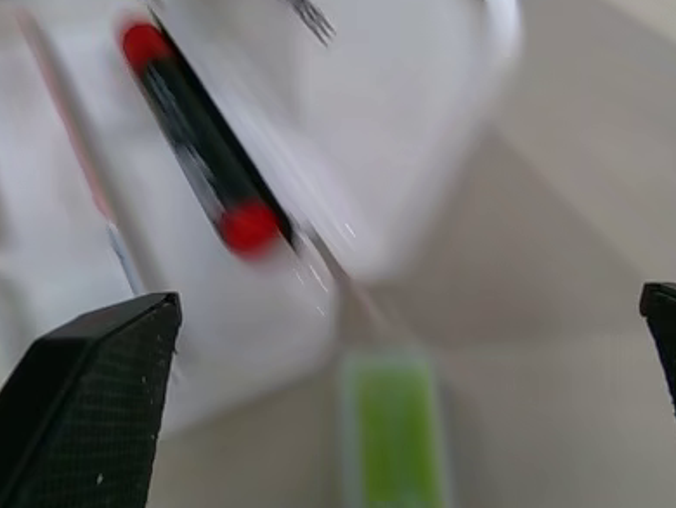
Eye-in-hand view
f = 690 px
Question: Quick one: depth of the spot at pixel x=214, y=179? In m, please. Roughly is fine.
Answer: 0.21

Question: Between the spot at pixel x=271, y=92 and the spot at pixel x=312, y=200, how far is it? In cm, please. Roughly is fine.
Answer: 4

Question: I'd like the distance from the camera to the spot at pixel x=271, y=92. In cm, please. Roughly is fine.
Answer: 22

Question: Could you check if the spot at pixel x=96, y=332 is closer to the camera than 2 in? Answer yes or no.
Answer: No

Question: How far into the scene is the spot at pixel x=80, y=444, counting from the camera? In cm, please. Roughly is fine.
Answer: 7

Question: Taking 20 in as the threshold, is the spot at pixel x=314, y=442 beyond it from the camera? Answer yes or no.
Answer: No

